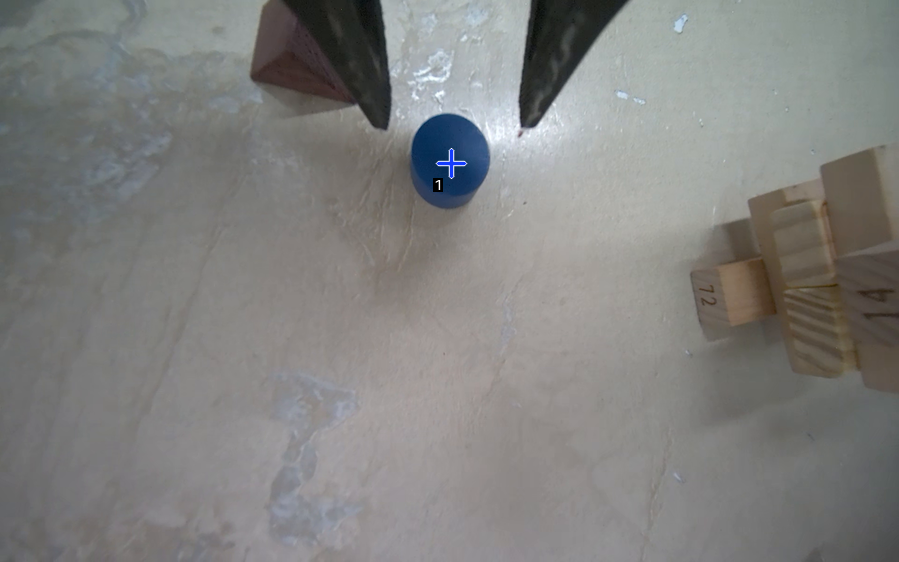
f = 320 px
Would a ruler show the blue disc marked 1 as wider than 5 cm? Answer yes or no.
No

